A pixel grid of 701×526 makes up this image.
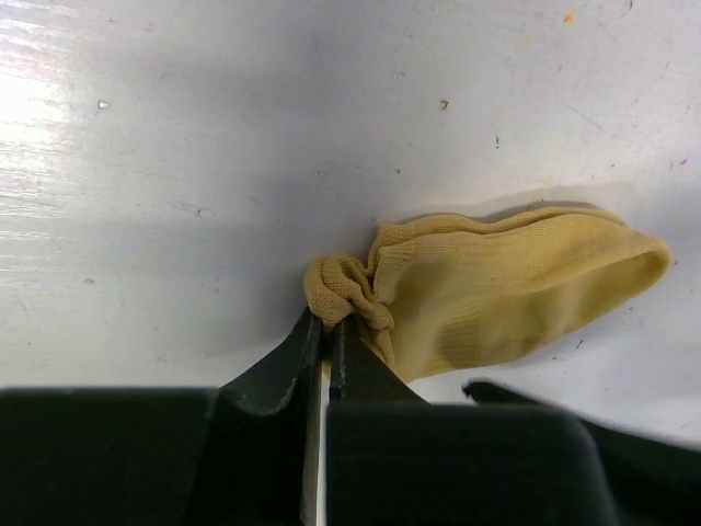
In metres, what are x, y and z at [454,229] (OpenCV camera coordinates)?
(0.036, -0.013, 0.149)

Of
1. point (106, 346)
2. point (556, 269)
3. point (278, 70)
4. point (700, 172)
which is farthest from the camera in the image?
point (700, 172)

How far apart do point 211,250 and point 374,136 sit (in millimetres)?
58

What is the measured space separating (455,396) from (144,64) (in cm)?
19.7

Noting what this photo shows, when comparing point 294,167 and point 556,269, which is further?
point 556,269

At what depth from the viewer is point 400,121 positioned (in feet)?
0.403

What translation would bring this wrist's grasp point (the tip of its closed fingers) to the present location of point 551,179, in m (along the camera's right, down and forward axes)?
(0.080, -0.049, 0.007)

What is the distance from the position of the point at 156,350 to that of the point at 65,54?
0.088 m

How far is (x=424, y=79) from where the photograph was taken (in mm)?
119

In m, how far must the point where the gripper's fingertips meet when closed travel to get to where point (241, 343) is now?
0.033

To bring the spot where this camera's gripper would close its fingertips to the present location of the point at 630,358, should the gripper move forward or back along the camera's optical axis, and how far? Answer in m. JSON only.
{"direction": "forward", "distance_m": 0.117}

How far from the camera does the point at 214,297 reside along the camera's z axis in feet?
0.443

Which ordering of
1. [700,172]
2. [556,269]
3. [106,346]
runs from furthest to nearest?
[700,172] > [556,269] > [106,346]

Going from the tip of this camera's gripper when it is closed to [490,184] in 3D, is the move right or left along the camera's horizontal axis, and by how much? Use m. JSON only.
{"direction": "right", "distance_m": 0.055}

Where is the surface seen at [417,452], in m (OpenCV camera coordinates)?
(0.005, 0.014, 0.032)

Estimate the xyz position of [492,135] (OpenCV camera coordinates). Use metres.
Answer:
(0.046, -0.042, 0.137)

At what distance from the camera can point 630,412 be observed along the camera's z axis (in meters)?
0.321

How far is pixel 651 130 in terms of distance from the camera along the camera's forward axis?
0.160 m

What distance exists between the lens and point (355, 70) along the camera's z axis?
0.364 feet

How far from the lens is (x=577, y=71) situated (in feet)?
0.441

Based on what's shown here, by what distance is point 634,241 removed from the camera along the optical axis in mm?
158

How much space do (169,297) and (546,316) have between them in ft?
0.469

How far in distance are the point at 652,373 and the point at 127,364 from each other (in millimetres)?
324

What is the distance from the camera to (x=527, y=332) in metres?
0.180

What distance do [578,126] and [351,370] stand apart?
120 millimetres

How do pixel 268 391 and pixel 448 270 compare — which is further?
pixel 448 270

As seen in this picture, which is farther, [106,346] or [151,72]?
[106,346]
